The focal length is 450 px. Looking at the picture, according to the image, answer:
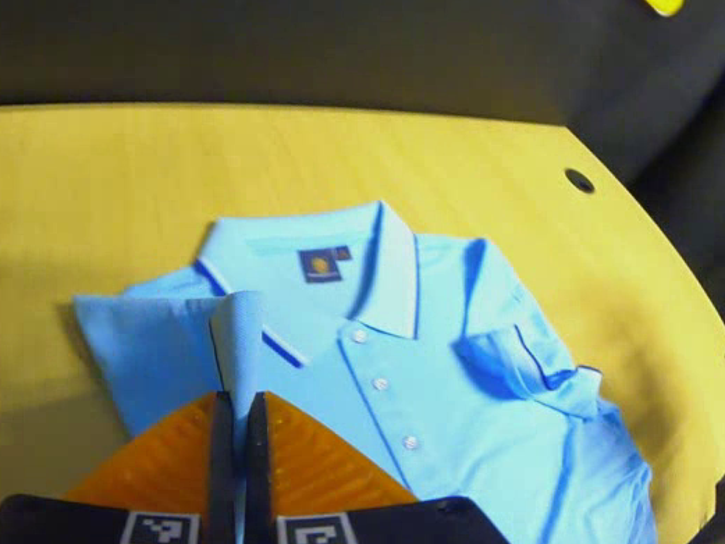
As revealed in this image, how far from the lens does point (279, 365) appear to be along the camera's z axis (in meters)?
0.26

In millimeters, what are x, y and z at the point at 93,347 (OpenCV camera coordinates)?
(-143, 53, 214)

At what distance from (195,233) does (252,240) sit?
0.137ft

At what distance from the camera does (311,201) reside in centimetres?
36.6

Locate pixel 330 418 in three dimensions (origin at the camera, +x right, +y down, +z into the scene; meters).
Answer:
(-0.014, 0.097, 0.251)

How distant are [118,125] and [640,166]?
94.6 centimetres

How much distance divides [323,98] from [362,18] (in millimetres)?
121

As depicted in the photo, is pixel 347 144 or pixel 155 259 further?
pixel 347 144

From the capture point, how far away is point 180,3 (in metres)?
0.24

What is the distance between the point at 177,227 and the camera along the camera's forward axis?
0.30m

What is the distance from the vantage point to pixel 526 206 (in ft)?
1.59

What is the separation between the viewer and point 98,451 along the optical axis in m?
0.19

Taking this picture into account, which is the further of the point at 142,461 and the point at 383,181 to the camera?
the point at 383,181

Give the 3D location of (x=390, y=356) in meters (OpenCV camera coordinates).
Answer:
(0.020, 0.063, 0.292)

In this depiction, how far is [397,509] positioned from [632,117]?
85.3 cm

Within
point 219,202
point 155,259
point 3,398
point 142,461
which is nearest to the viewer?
point 142,461

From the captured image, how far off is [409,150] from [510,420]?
1.059 ft

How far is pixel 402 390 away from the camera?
0.919 feet

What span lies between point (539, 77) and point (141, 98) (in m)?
0.47

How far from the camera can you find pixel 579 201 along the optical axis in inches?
21.70

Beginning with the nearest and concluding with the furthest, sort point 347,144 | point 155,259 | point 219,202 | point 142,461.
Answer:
1. point 142,461
2. point 155,259
3. point 219,202
4. point 347,144

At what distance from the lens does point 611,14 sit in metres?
0.40

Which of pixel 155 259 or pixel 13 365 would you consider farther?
pixel 155 259
